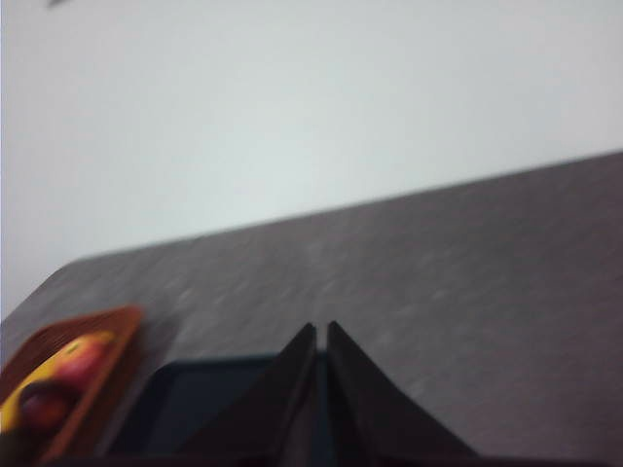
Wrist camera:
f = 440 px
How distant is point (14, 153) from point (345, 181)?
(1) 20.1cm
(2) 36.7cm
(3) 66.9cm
3
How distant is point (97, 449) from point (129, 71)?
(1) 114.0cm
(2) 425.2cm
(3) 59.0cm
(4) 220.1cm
3
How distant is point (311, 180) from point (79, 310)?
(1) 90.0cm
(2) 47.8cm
2
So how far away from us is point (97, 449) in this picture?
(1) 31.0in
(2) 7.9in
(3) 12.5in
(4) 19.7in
4
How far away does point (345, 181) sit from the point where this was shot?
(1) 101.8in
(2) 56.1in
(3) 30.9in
3
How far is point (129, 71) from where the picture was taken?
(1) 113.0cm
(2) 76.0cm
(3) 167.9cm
2
